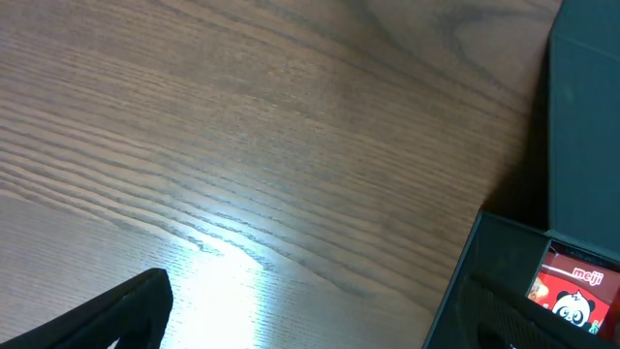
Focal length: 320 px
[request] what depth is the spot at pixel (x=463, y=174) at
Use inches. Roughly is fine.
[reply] ~11 inches.
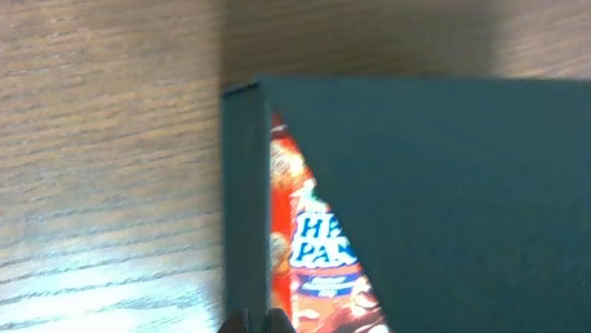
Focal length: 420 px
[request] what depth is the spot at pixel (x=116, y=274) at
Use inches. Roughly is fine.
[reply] ~9 inches.
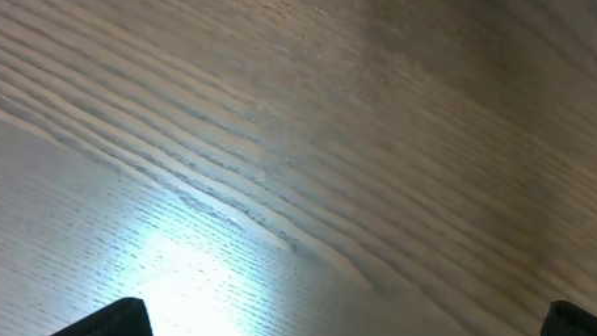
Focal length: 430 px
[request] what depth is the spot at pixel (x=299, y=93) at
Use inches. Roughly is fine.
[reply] ~10 inches.
